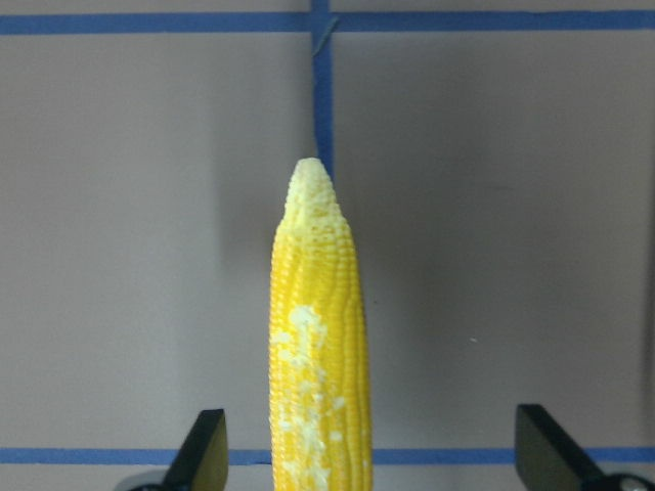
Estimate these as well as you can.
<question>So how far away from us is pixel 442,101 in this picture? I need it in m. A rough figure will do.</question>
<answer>0.22 metres</answer>
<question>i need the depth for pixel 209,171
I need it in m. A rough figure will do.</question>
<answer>0.23 metres</answer>
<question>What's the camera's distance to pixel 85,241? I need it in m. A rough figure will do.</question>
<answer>0.24 metres</answer>
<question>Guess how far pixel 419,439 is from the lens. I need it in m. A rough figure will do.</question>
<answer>0.25 metres</answer>
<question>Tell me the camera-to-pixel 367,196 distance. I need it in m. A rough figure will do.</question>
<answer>0.23 metres</answer>
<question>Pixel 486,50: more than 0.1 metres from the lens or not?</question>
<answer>yes</answer>
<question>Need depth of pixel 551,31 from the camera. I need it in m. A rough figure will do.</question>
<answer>0.22 metres</answer>
